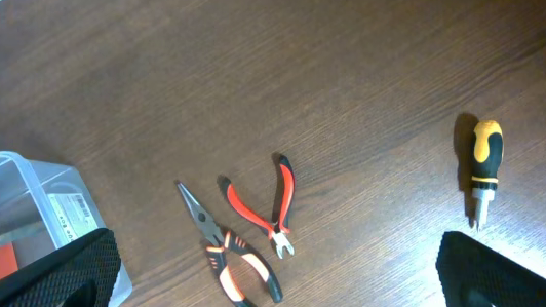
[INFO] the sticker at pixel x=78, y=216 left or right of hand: left
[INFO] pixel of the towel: towel not found
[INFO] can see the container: true
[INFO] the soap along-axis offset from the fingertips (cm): not in this picture
